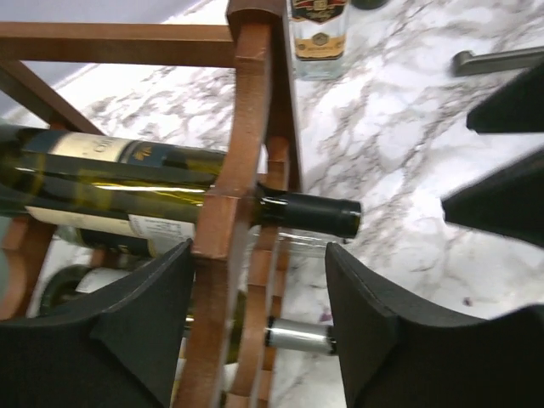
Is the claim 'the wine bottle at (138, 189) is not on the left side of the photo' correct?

no

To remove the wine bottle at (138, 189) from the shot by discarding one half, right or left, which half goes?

left

